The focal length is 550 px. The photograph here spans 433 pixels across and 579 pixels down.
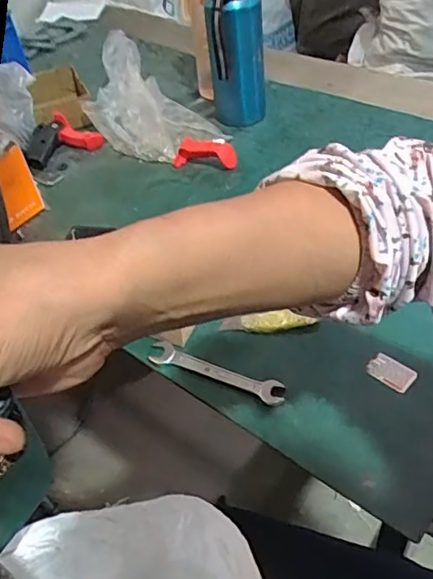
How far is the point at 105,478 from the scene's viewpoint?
119.9 centimetres

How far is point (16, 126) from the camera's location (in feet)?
2.366

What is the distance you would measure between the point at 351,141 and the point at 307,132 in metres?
0.083

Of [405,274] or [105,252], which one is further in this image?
[405,274]

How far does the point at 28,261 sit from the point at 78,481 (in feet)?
3.578

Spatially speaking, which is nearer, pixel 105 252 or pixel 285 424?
pixel 105 252

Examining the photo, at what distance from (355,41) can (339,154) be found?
1.376 m

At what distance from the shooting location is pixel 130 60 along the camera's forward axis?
29.40 inches

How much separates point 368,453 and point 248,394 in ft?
0.382

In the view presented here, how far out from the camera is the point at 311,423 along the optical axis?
0.491 metres

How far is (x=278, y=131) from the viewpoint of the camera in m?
0.809

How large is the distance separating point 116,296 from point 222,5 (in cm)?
56.1

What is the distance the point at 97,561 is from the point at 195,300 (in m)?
0.343

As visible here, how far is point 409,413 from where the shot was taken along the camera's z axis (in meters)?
0.498

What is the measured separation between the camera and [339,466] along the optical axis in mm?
458

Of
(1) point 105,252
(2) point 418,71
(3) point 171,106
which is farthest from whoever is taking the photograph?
(2) point 418,71

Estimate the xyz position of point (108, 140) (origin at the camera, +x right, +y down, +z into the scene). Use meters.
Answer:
(-0.149, -0.204, 0.760)

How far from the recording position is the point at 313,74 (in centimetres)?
93.0

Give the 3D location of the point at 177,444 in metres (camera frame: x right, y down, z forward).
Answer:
(-0.088, 0.352, 1.252)

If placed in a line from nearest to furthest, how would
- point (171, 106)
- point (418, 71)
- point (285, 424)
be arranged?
point (285, 424)
point (171, 106)
point (418, 71)

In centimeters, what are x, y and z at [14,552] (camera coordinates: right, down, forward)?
(-16.1, 21.0, 44.2)

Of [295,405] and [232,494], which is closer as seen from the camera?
[295,405]

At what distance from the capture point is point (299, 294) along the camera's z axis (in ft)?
0.878
